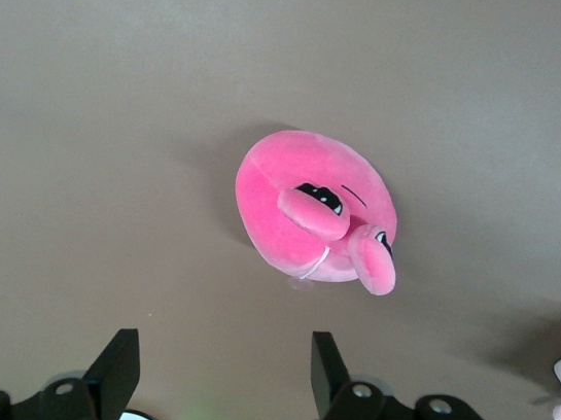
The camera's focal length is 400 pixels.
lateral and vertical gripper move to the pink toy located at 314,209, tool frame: Right by 0.061 m, up by 0.052 m
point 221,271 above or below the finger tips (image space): Above
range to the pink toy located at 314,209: 0.318 m
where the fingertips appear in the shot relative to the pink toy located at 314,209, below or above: Below
